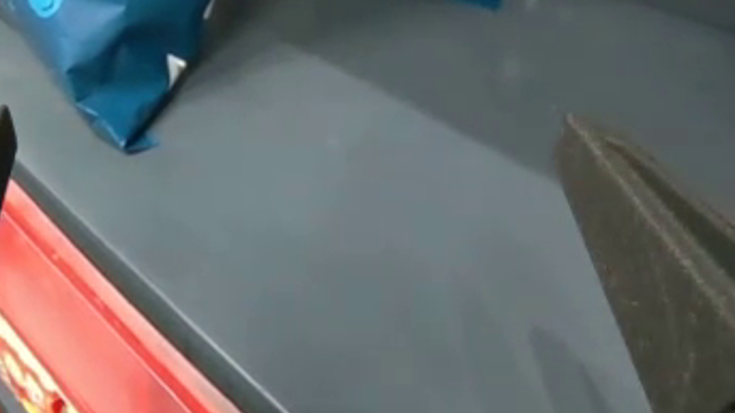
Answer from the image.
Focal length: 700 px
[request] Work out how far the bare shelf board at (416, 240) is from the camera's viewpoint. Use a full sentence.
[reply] The image puts the bare shelf board at (416, 240) at a depth of 0.229 metres.
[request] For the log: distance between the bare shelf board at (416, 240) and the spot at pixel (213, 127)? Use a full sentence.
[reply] From the bare shelf board at (416, 240) to the spot at pixel (213, 127) it is 0.090 metres.
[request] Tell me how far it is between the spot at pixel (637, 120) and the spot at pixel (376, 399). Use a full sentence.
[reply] The distance of the spot at pixel (637, 120) from the spot at pixel (376, 399) is about 0.179 metres.
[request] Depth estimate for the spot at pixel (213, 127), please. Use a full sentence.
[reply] The spot at pixel (213, 127) is at a depth of 0.261 metres.
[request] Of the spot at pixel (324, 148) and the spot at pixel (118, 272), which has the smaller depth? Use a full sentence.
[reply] Between the spot at pixel (324, 148) and the spot at pixel (118, 272), the lens is nearest to the spot at pixel (118, 272).
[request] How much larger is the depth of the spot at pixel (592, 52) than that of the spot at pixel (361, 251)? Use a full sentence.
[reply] Compared with the spot at pixel (361, 251), the spot at pixel (592, 52) is farther from the lens by 0.122 metres.
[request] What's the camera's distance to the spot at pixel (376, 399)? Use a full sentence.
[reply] The depth at the spot at pixel (376, 399) is 0.186 metres.
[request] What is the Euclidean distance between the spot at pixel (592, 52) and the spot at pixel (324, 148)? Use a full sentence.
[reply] Measured point to point, the spot at pixel (592, 52) and the spot at pixel (324, 148) are 0.154 metres apart.
